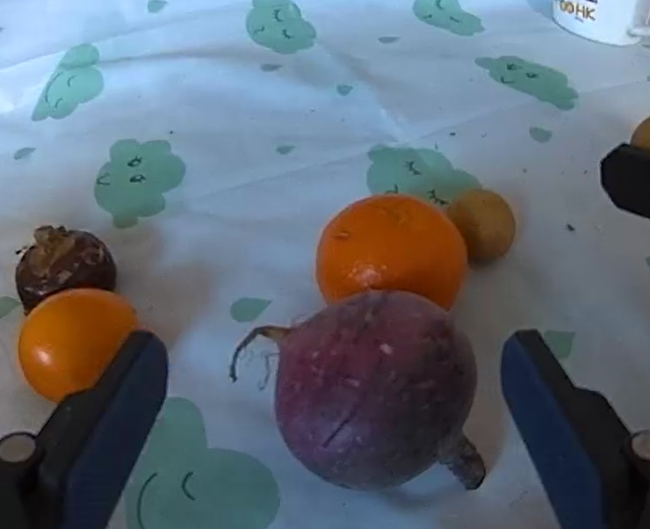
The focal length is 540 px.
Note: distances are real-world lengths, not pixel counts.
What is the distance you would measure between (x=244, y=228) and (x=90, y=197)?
79 mm

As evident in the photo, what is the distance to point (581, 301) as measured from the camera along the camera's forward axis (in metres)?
0.17

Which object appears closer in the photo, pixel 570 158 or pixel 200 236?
pixel 200 236

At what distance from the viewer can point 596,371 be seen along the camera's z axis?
15.5 centimetres

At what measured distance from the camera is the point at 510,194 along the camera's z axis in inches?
8.39

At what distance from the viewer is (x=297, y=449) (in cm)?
12.0

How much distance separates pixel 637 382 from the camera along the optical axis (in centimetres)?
15.0

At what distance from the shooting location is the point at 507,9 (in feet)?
1.18

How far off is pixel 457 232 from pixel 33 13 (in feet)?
1.06

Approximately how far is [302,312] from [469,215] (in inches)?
2.60

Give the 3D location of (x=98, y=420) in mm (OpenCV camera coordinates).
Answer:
(-38, 27, 83)

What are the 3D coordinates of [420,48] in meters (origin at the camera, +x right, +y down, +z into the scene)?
(0.059, -0.133, 0.310)

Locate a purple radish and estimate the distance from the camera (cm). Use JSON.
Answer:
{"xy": [374, 388], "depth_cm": 11.0}

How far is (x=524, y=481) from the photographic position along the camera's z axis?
0.441 ft

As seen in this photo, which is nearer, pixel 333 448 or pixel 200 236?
pixel 333 448

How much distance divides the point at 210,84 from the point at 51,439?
0.25m

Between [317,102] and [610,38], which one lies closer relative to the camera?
[317,102]

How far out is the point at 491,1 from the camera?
359 mm
